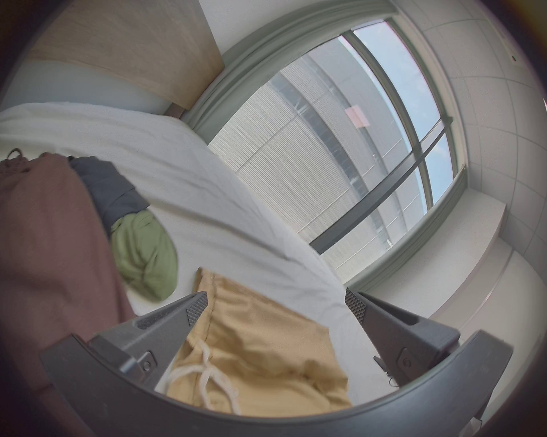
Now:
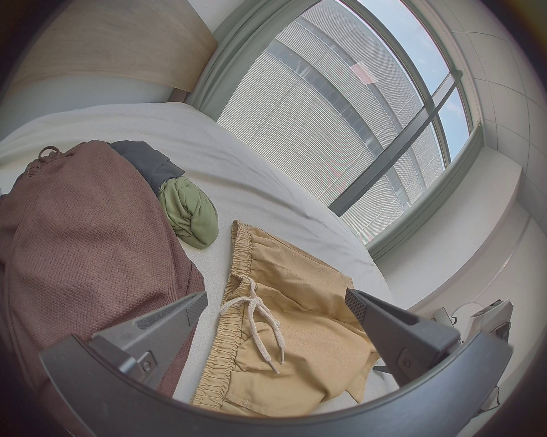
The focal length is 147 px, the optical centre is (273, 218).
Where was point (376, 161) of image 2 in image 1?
[361, 202]
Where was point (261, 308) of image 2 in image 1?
[216, 378]
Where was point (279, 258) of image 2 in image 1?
[243, 321]
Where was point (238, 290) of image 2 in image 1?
[189, 358]
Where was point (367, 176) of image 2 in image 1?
[350, 216]
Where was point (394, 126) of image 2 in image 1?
[379, 168]
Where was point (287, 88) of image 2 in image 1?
[282, 121]
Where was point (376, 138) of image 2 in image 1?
[361, 177]
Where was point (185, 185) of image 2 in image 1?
[145, 224]
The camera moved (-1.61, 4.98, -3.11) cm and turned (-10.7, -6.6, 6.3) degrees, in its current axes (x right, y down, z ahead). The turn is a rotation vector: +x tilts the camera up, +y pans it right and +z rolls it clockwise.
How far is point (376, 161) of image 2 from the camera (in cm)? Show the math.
In image 1: (361, 202)
Lens distortion: too large to triangulate
Depth by eye ≈ 119.4 cm
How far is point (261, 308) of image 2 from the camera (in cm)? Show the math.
In image 1: (216, 378)
Lens distortion: too large to triangulate
Depth by eye ≈ 18.1 cm
